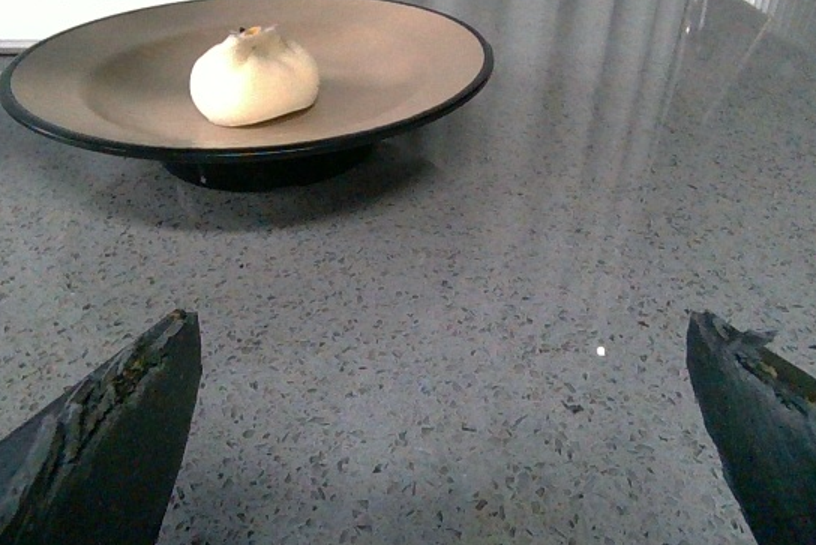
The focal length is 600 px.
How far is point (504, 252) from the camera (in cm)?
22.7
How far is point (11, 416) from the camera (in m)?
0.16
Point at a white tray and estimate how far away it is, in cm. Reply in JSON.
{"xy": [8, 11], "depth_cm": 53.9}
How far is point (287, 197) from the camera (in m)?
0.26
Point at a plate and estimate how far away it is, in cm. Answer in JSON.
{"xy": [104, 86], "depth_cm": 29.8}
